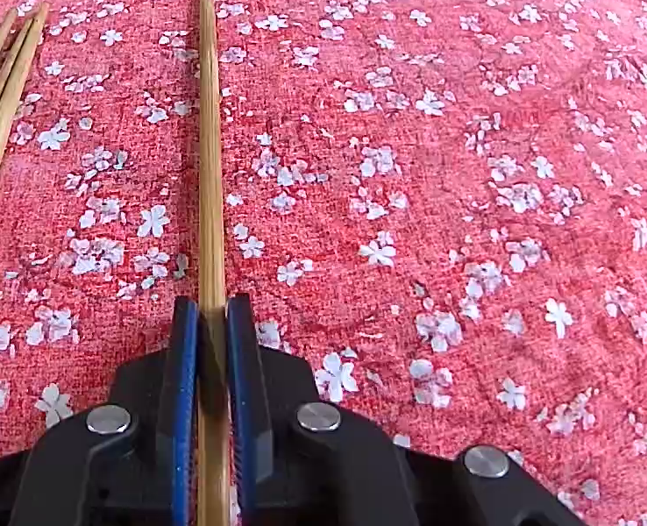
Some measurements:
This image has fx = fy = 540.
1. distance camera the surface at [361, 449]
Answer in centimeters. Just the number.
7.5
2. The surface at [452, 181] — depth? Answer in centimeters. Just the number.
16.9
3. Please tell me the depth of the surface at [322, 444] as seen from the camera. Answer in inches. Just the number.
3.0
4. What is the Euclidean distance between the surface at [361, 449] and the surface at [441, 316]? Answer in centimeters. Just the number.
7.1
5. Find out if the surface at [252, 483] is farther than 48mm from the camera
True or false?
True.
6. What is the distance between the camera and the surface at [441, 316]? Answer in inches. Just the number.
5.5
